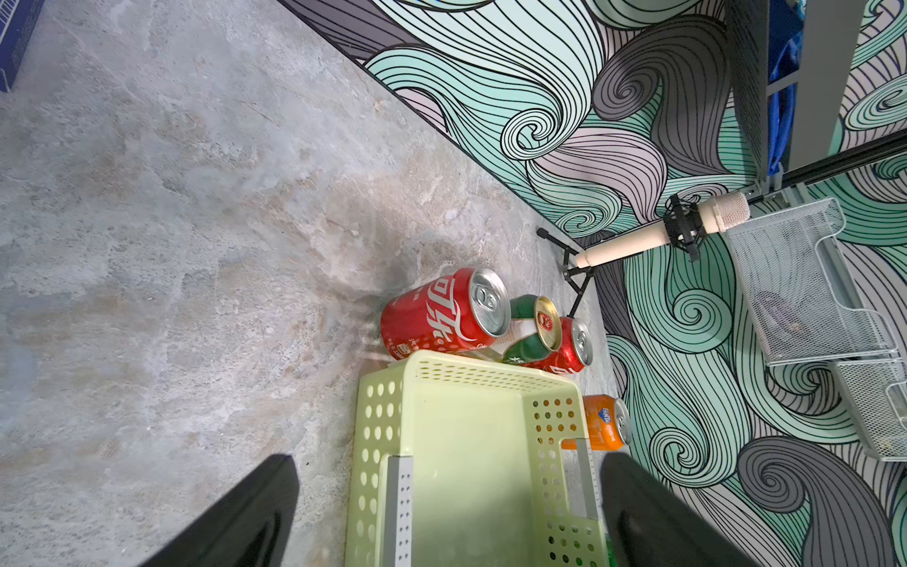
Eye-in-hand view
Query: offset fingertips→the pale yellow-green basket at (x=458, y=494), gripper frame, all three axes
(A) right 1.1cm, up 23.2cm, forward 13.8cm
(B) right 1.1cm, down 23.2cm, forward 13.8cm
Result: (B)
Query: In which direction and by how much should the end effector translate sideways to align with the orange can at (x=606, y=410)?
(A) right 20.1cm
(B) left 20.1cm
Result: (A)
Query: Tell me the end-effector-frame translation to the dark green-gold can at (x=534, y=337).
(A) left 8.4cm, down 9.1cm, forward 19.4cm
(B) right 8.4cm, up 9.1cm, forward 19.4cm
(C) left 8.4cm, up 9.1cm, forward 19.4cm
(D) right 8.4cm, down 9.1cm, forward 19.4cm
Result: (D)
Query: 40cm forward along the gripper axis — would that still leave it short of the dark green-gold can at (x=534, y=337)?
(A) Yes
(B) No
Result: (B)
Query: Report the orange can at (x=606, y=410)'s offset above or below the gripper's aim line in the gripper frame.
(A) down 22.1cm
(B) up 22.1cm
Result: (A)
